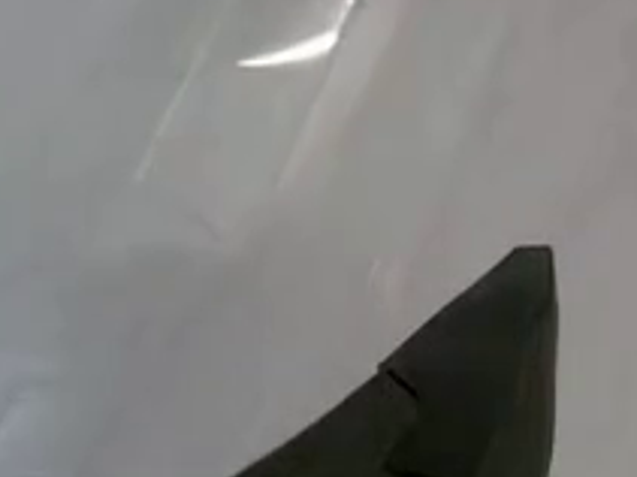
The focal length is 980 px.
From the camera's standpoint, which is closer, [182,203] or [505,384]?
[505,384]

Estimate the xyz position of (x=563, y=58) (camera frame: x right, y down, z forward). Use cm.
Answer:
(5.0, -3.7, 19.7)

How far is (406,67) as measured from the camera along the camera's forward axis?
192mm

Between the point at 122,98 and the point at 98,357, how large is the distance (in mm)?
44

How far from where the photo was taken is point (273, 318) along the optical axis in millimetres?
185

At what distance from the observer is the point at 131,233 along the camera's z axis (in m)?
0.182

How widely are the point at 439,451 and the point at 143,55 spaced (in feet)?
0.441

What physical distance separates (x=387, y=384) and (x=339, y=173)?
117 mm

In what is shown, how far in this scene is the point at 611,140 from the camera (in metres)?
0.197

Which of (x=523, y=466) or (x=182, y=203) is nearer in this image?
(x=523, y=466)

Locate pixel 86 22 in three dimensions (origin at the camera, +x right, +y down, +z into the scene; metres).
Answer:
(-0.040, -0.038, 0.183)

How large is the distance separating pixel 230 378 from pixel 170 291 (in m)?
0.018

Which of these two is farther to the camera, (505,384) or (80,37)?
(80,37)

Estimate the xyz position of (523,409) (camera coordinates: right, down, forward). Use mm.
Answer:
(16, 13, 75)

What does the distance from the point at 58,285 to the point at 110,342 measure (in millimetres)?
13

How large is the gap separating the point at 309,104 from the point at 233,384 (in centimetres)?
5.2

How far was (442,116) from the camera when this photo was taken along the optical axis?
0.192 meters

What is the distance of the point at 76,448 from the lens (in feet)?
0.587

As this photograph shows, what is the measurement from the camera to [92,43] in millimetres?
183

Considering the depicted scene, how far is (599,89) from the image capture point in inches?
7.78

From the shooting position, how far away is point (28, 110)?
0.181 metres
